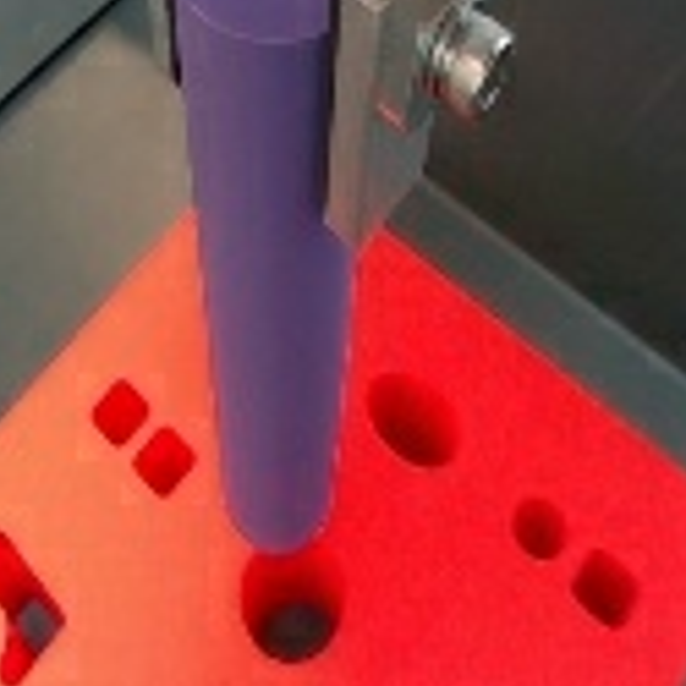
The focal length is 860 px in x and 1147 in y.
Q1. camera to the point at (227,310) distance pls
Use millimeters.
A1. 158

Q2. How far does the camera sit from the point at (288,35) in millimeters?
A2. 113

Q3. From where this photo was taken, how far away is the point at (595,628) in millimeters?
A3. 292

